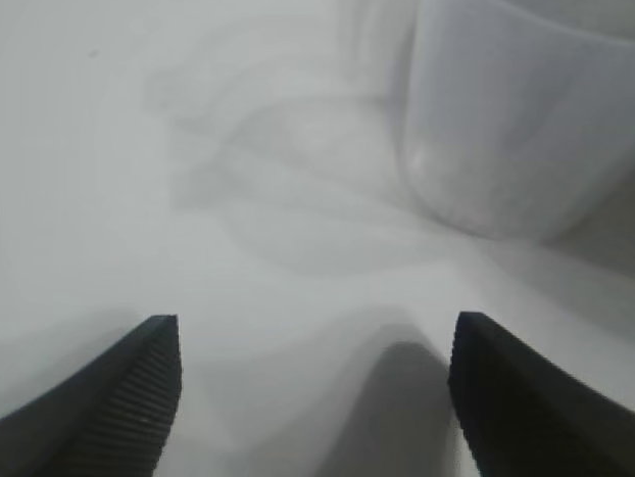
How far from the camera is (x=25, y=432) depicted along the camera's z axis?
0.246 ft

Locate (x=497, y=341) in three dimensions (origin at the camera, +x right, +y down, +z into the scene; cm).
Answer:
(3.5, 2.0, 10.3)

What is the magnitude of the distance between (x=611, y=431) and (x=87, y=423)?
0.075m

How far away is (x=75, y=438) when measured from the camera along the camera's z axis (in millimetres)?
75

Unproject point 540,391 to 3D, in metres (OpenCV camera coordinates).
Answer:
(0.036, 0.025, 0.085)

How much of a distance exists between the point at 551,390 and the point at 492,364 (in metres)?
0.015

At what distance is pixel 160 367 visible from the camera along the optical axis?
0.360ft

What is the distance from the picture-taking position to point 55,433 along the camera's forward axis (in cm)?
7.4

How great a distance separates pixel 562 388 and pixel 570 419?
10mm

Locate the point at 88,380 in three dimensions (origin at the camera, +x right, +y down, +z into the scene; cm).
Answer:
(-3.9, 2.4, 9.1)

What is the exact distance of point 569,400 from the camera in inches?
3.26

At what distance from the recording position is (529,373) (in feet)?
0.300

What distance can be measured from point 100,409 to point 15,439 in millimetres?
13

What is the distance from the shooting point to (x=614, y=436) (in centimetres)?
7.2

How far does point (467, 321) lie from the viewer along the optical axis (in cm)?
11.4

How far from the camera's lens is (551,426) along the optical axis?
0.078 metres

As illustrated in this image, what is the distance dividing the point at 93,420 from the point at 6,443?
1.2cm
